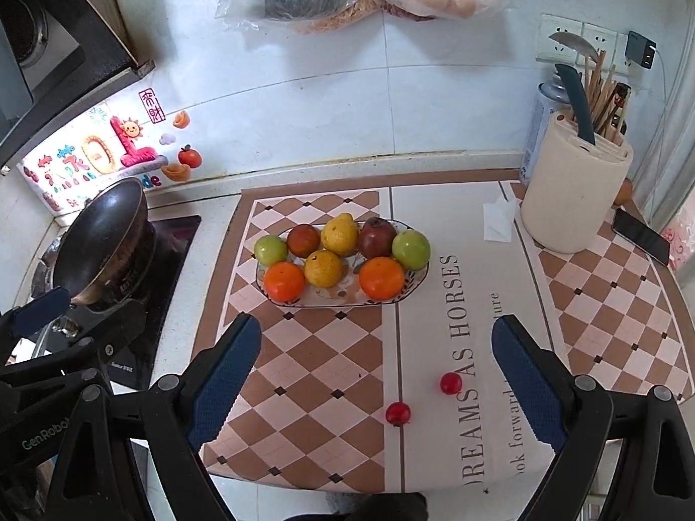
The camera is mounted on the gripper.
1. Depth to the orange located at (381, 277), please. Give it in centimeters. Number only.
42.3
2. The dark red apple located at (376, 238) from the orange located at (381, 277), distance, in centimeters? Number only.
6.3
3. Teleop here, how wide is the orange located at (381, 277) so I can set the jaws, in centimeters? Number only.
6.4
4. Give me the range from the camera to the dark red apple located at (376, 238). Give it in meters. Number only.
0.457
